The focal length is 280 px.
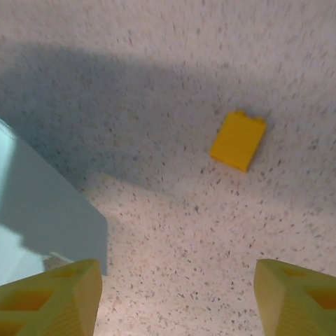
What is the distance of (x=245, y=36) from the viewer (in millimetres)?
244

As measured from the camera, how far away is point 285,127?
0.712 ft

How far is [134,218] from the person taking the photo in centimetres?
23.7

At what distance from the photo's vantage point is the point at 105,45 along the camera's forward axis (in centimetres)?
28.8

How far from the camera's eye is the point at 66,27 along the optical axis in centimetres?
30.9

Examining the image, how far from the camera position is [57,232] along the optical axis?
0.13 metres

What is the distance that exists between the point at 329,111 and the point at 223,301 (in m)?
0.17

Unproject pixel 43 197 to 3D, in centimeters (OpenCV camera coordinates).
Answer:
(-5.7, 1.4, 12.5)

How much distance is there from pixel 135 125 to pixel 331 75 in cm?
16.9

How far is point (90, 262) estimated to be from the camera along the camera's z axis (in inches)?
3.42

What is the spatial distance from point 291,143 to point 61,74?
0.24 m

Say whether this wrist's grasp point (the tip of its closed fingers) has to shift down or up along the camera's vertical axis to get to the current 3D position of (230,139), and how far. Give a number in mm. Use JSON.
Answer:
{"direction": "up", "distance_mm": 58}

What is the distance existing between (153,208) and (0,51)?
27.5 cm

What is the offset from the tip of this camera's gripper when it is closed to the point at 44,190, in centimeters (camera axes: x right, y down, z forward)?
(-6.0, -2.5, 3.4)

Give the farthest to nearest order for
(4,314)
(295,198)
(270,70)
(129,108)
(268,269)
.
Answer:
1. (129,108)
2. (270,70)
3. (295,198)
4. (268,269)
5. (4,314)

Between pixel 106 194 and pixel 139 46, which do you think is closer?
pixel 106 194

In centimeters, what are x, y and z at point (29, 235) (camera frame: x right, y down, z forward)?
(-5.7, 2.8, 11.2)

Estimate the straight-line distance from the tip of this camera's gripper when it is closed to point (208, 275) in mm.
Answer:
129

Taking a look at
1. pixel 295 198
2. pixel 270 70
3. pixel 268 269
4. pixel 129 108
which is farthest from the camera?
pixel 129 108

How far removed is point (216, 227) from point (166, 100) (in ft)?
0.40

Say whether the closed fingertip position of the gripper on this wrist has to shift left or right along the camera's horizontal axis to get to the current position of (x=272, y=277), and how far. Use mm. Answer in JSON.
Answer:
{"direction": "right", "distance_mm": 26}

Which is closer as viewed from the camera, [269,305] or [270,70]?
[269,305]

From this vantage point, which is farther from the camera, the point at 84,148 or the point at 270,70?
the point at 84,148

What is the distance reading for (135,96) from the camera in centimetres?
26.3

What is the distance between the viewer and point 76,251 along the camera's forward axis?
145mm

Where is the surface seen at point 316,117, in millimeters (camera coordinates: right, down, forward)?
(117, -40, 212)

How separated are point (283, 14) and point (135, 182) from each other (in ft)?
0.65
